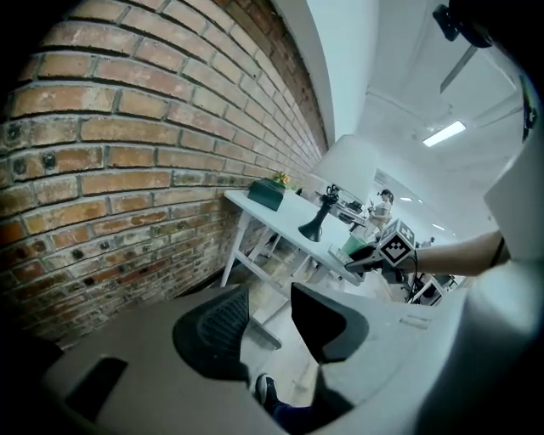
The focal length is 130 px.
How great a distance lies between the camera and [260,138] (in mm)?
524

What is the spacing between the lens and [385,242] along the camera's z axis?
0.232 m

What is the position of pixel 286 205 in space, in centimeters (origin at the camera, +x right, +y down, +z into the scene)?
(8.3, -7.9, 69.9)

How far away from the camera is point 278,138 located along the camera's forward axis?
2.082 feet

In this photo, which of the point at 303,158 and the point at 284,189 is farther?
the point at 303,158

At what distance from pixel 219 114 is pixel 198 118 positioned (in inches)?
2.87

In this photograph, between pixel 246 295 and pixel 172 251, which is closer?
pixel 246 295

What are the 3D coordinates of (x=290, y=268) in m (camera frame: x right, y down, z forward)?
(0.082, 0.205, 0.523)

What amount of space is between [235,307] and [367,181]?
0.417m

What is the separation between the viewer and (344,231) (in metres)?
0.782

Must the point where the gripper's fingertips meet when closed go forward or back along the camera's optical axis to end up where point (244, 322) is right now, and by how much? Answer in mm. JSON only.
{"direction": "back", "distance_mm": 22}

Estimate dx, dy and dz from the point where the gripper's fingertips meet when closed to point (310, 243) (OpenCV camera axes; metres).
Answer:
(0.129, 0.029, 0.320)

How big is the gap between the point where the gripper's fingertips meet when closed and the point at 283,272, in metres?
1.333

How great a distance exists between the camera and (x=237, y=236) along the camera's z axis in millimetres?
549

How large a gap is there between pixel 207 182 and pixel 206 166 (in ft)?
0.207

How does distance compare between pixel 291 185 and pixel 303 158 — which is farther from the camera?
pixel 291 185

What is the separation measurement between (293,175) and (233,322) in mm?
1183

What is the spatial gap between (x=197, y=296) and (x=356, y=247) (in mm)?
445

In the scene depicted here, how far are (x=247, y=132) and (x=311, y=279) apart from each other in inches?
23.96

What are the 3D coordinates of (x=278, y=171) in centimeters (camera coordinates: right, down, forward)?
(5.1, -33.0, 84.4)

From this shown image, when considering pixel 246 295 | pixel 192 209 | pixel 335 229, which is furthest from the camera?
pixel 335 229

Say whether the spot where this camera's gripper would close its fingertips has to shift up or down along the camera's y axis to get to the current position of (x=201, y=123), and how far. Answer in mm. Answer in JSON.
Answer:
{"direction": "up", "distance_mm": 327}

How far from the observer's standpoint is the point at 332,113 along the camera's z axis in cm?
69.6

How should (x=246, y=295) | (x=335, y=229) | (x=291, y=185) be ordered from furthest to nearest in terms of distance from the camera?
(x=291, y=185) > (x=335, y=229) > (x=246, y=295)

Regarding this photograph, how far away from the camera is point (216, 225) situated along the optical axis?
2.010ft

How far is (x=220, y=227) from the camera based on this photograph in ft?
2.124

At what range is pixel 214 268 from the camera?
33.02 inches
